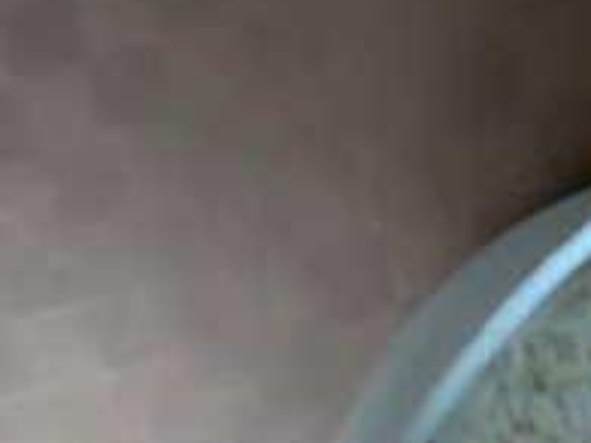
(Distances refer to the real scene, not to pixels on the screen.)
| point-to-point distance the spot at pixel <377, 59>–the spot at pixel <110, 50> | 4.2 cm |
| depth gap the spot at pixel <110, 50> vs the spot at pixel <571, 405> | 2.6 cm |
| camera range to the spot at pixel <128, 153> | 15.7 cm |
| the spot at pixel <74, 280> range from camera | 16.0 cm |
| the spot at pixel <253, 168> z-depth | 15.5 cm |
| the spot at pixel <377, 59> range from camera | 15.1 cm |
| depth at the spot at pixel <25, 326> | 16.1 cm |
